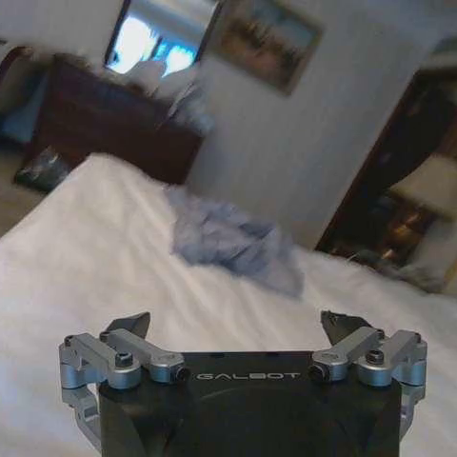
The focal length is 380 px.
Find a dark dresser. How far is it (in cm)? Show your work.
Position in the image: (89, 114)
Edge pixels: (41, 109), (194, 155)
Size in pixels = √((194 − 41)² + (155 − 109)²) = 160 px
Actual size ≈ 113.3 cm
Depth = focal length × actual size ÷ size in pixels = 380 × 113.3 ÷ 160 = 269.1 cm
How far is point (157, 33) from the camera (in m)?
2.997
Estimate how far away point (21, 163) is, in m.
2.709
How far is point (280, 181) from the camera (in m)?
3.616
